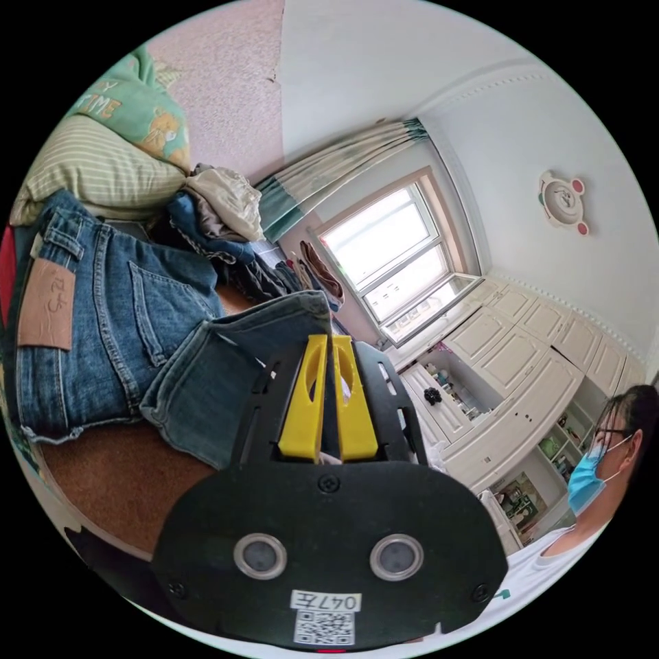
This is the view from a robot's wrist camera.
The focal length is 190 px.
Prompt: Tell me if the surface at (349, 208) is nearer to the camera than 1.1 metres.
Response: No.

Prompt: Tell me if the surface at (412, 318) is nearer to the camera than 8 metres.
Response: Yes.

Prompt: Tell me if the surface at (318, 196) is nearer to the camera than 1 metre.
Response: No.

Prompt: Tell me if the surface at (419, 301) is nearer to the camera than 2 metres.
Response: No.

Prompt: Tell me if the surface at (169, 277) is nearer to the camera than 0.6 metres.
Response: Yes.

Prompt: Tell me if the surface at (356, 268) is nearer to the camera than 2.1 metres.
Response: No.

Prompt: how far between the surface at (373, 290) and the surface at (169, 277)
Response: Approx. 3.3 metres.

